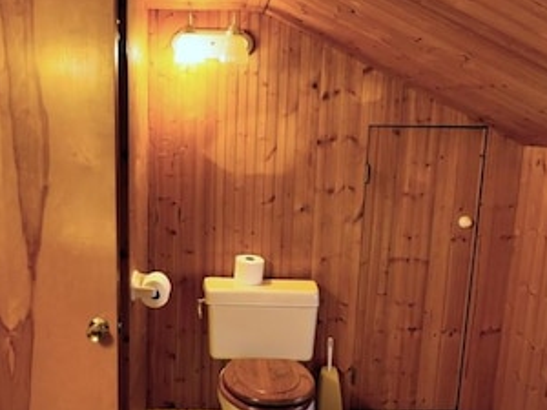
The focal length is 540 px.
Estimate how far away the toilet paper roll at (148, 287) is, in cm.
223.0
